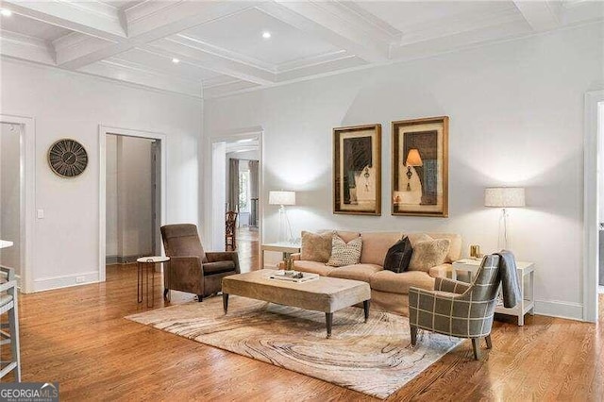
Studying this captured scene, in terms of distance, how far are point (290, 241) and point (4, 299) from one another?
4.65 meters

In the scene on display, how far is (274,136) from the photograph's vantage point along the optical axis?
729 cm

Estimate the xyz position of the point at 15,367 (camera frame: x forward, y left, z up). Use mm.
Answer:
(2855, 1792, -1042)

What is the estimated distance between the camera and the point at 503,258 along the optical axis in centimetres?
359

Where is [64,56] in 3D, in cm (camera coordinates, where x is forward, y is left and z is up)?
(593, 309, 188)

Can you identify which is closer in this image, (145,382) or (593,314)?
(145,382)

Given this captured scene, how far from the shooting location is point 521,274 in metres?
4.60

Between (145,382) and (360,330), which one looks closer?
(145,382)

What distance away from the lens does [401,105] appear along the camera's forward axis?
5922 mm

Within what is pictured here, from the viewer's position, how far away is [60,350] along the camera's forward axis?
3812 mm

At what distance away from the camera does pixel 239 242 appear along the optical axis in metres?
11.8

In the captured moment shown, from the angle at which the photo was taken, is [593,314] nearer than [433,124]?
Yes

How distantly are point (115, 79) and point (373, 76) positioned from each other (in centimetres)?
381

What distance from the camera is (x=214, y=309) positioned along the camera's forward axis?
511cm

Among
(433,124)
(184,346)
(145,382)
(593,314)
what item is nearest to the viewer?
(145,382)

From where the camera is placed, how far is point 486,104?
528cm

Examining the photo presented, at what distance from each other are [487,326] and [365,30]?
346 centimetres

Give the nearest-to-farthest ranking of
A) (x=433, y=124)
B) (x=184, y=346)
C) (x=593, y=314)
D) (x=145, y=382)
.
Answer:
1. (x=145, y=382)
2. (x=184, y=346)
3. (x=593, y=314)
4. (x=433, y=124)

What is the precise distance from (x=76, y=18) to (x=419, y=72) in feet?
13.0

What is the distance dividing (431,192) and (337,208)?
1432mm

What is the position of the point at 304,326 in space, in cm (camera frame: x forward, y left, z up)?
(447, -2, -123)

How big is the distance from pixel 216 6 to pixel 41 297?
13.7 ft

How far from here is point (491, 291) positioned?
143 inches
